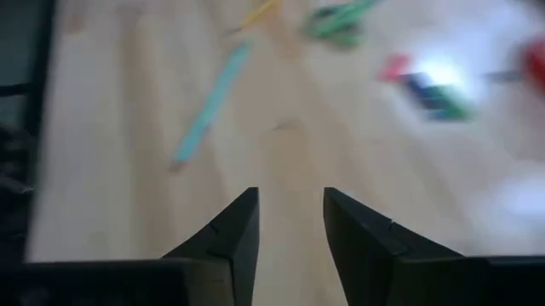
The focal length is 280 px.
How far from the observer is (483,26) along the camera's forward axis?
404mm

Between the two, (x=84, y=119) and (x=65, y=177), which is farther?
(x=84, y=119)

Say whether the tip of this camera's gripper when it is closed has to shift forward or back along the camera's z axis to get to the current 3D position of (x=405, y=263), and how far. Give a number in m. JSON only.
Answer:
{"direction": "back", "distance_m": 0.054}

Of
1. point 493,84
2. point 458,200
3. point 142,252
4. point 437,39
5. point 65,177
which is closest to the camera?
point 142,252

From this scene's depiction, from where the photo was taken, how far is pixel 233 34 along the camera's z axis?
0.338 m

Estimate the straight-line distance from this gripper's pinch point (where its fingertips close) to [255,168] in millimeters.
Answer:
134

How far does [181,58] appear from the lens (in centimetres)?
30.7

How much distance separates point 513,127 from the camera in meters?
0.300

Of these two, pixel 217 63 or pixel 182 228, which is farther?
pixel 217 63

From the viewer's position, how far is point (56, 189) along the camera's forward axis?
21.4cm

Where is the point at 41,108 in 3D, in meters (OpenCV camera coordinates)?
(-0.212, -0.039, 0.254)

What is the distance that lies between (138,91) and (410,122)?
27.9 centimetres

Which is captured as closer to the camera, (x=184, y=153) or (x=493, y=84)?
(x=184, y=153)

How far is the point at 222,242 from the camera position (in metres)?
0.065

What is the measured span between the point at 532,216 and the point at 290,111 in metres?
0.235

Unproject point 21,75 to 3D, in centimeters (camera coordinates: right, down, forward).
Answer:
(-24.7, -7.5, 27.3)

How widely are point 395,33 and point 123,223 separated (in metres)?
0.389

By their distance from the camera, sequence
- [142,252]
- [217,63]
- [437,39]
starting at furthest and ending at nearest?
1. [437,39]
2. [217,63]
3. [142,252]

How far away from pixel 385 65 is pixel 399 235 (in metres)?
0.313

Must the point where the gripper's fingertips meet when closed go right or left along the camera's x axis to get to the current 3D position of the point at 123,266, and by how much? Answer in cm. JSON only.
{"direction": "left", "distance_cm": 2.9}

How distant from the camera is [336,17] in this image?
0.363 m

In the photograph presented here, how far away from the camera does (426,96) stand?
30.7 cm

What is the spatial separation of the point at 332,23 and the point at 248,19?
109 mm

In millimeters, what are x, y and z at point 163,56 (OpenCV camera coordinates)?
(-119, -105, 306)

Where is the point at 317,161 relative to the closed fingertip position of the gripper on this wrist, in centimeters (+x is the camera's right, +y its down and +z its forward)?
(3.1, -0.9, 14.2)

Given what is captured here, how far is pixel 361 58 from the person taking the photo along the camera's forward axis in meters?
0.337

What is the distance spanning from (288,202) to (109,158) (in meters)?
0.155
